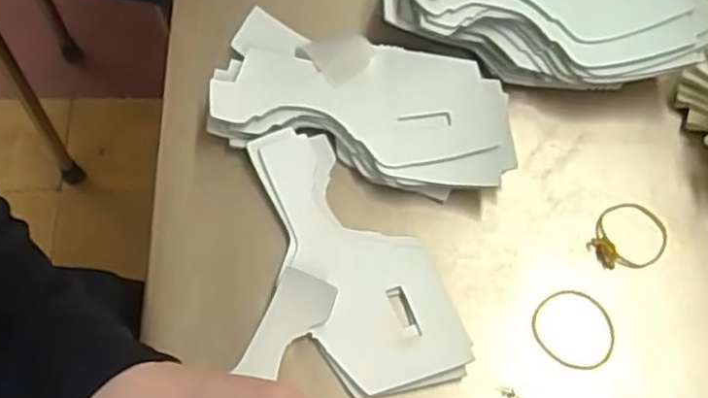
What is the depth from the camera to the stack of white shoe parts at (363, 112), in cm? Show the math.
Edge pixels: (211, 77), (515, 153)
True size parallel to the image plane: about 21.1 cm
Apparent size = sqrt((515 - 211)^2 + (153 - 77)^2) = 313 px
Focal length: about 690 px
Depth = focal length * true size / apparent size = 690 * 21.1 / 313 = 46.5 cm
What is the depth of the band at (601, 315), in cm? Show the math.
Edge pixels: (530, 330), (616, 330)
True size parallel to the image plane: about 5.3 cm
Apparent size = 616 - 530 = 86 px
Depth = focal length * true size / apparent size = 690 * 5.3 / 86 = 42.5 cm
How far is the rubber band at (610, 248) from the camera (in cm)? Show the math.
Edge pixels: (585, 244), (668, 243)
True size parallel to the image plane: about 5.3 cm
Apparent size = sqrt((668 - 585)^2 + (244 - 243)^2) = 83 px
Depth = focal length * true size / apparent size = 690 * 5.3 / 83 = 44.1 cm
